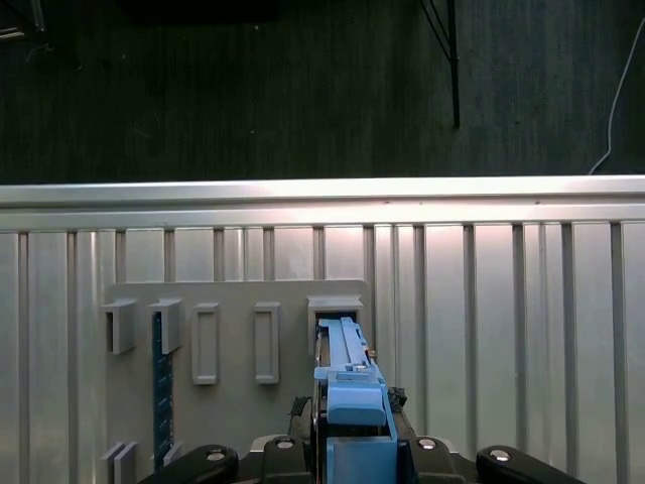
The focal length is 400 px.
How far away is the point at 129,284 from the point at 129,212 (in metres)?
0.058

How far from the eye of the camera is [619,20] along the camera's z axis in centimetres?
118.4

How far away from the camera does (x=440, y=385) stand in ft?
1.036

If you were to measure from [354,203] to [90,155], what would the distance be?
1093 mm

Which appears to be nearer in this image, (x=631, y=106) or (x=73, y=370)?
(x=73, y=370)

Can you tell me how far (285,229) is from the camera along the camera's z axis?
0.317 m

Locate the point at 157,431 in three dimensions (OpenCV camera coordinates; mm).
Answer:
(-117, 131, 283)

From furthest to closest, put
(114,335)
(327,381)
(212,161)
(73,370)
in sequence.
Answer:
(212,161) > (73,370) > (114,335) > (327,381)

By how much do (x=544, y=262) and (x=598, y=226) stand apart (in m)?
0.053

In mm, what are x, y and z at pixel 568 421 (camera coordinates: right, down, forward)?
(199, 140, 317)

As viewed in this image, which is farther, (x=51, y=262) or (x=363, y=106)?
(x=363, y=106)

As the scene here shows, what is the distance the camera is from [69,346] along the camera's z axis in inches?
12.31

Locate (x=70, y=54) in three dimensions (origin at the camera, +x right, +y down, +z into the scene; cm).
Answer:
(-72.6, -55.7, 114.1)

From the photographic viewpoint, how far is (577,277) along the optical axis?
12.48 inches

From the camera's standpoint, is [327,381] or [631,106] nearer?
[327,381]

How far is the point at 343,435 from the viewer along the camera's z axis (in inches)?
4.92

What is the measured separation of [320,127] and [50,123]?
78.1 cm

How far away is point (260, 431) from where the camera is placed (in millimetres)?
306

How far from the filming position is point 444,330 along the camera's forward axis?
31.6 cm

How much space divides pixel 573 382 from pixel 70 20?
4.781 ft

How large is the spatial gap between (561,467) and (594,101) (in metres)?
1.216

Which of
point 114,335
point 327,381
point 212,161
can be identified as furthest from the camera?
point 212,161

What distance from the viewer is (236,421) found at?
30.6 cm
